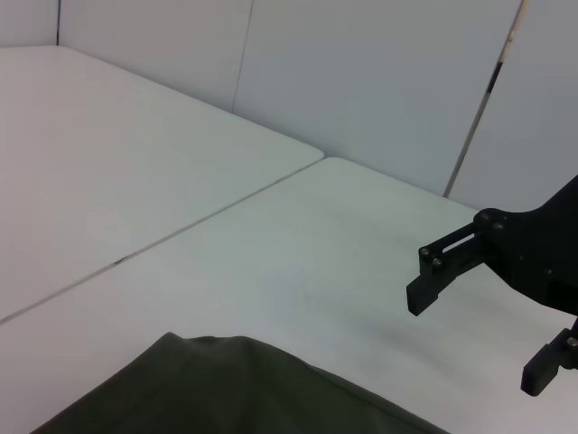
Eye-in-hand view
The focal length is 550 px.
Measured from the camera, pixel x=36, y=95 is 782 mm away.
As far as I can tell, pixel x=323, y=42 is 827 mm from the camera.
The distance from the camera to pixel x=404, y=97 is 802 mm.
